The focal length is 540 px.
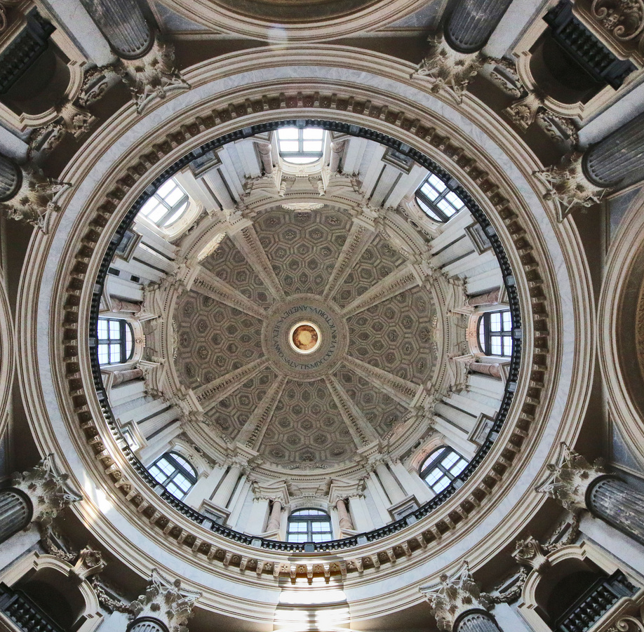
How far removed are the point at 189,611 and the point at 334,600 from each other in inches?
176

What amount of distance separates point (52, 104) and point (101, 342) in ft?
32.2

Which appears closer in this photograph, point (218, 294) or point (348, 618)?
point (348, 618)

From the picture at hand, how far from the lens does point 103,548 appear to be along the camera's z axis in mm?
15782

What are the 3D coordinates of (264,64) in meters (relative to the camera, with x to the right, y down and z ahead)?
(-1.63, -7.10, 15.55)

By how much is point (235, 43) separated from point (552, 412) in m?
14.1

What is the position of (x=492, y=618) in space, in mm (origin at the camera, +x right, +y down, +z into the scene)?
(4641, 8228, 14716)

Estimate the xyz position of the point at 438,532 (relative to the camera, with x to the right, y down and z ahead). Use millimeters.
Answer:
(3811, 7132, 17810)

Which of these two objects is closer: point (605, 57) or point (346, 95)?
point (605, 57)

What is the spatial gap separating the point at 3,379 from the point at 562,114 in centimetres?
1634

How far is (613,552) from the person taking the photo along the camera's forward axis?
1370 centimetres

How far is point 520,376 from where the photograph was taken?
57.5 ft

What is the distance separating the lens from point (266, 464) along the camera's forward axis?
30455mm

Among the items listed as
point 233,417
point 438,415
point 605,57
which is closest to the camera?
point 605,57

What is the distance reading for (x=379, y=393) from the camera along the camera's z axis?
3372cm

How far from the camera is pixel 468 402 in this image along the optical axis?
83.1 ft

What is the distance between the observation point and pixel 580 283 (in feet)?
50.4

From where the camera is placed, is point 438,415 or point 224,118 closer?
point 224,118

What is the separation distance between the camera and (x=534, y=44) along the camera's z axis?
555 inches

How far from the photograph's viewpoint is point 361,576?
17626 millimetres

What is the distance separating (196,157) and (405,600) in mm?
15083

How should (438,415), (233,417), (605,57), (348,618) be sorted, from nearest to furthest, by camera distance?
(605,57)
(348,618)
(438,415)
(233,417)

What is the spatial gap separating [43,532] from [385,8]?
16.8 meters
